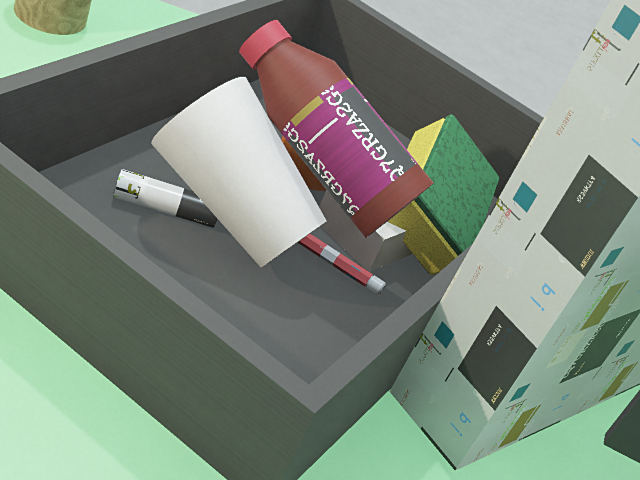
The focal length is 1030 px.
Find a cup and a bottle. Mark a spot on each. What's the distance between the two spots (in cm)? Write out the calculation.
Cup: pixel (241, 170), depth: about 58.8 cm
Bottle: pixel (334, 129), depth: about 58.9 cm
Gap across the image: about 5.8 cm
Depth gap = 58.9 - 58.8 = 0.1 cm
Distance = sqrt(gap across the image^2 + depth gap^2) = sqrt(5.8^2 + 0.1^2) = 5.8 cm
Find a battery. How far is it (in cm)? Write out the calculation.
Location: (163, 198)
Edges: (117, 183), (211, 212)
Apparent size = sqrt((211 - 117)^2 + (212 - 183)^2) = 98 px
Actual size: about 5.9 cm
Distance from the camera = focal length * actual size / apparent size = 1030 * 5.9 / 98 = 62.0 cm
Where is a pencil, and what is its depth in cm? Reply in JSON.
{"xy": [343, 264], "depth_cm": 65.1}
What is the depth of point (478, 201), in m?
0.69
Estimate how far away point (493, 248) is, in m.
0.51
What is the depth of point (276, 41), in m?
0.60
